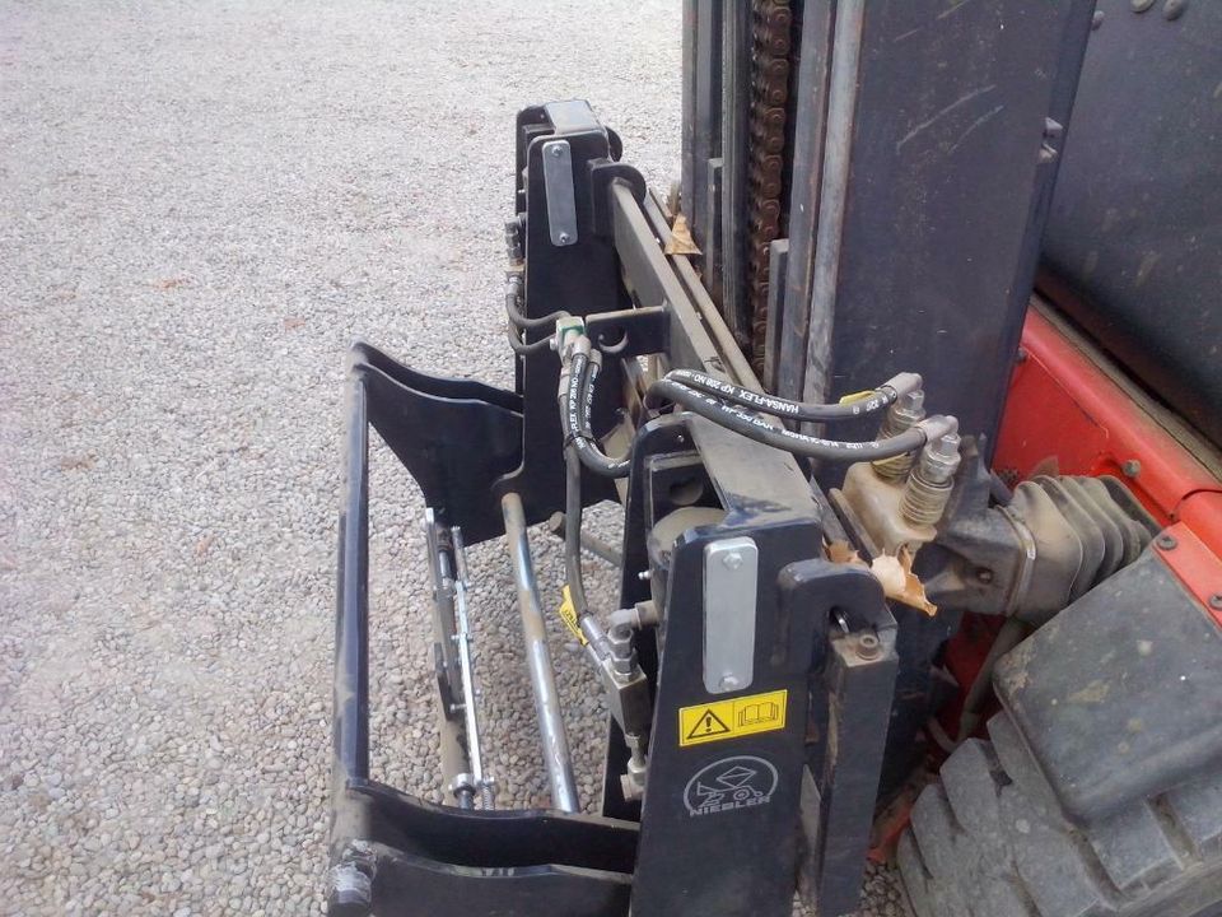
In this image, the chrome cylinder rod at <539, 661> is behind the hydraulic hose at <797, 440> by roughly 2.8 ft.
Point <736, 54> is at a depth of 6.4 ft.
From the lens, the metal data plate at <730, 614> is about 4.9 ft away.
The yellow warning sticker at <732, 718> sits 5.2 ft from the camera.
A straight line from the metal data plate at <730, 614> to the chrome cylinder rod at <539, 661> would be 3.0 ft long.
Looking through the camera, the hose fitting at <932, 480> is about 5.0 ft away.
